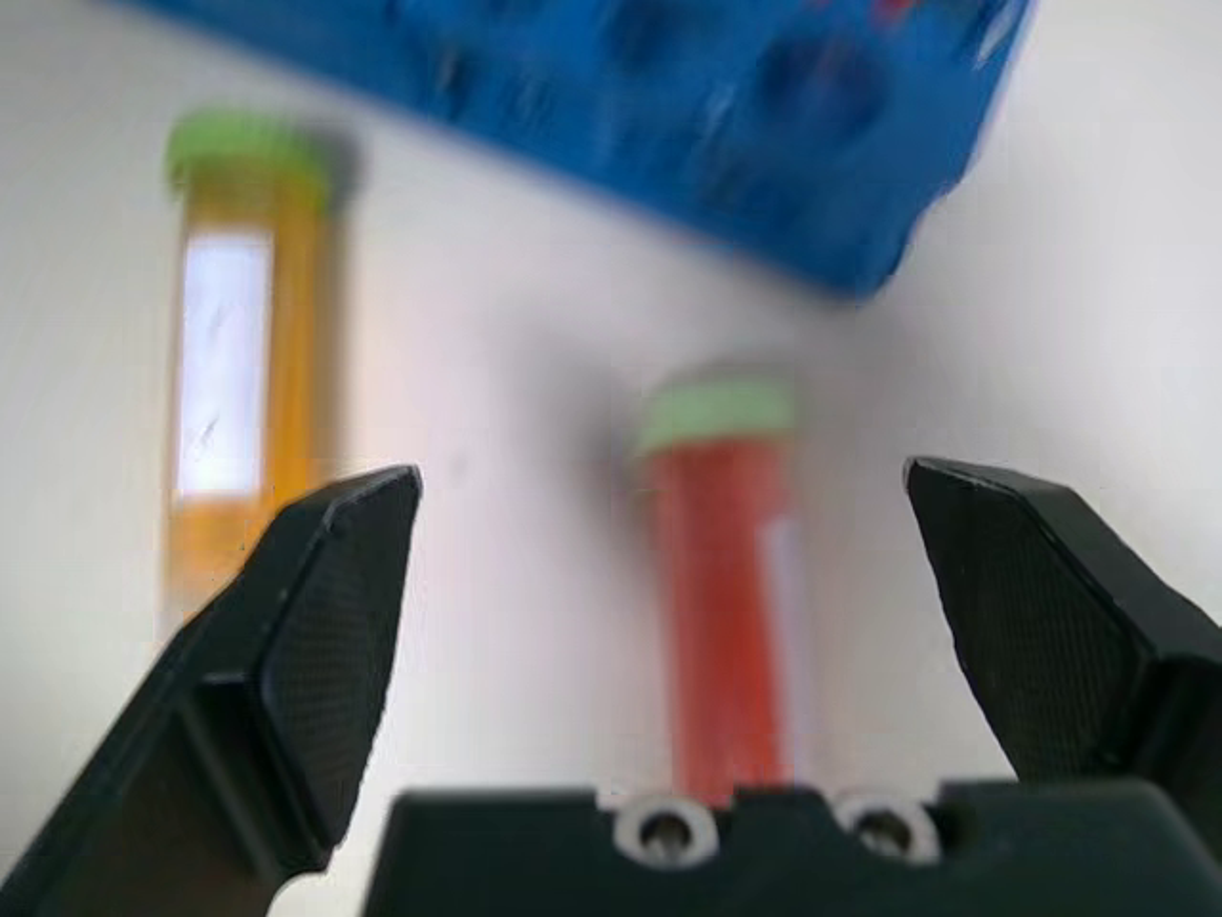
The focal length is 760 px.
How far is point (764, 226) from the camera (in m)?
0.18
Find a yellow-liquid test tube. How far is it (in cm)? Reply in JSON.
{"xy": [252, 180], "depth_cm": 15.7}
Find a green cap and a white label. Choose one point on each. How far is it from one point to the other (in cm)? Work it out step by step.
Green cap: at (732, 405), depth ≈ 15.9 cm
White label: at (226, 266), depth ≈ 15.1 cm
Gap across the image ≈ 10.7 cm
Depth gap = 15.9 - 15.1 = 0.8 cm
Total distance = sqrt(gap across the image^2 + depth gap^2) = sqrt(10.7^2 + 0.8^2) = 10.7 cm
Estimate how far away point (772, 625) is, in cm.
14.9
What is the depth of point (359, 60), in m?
0.18
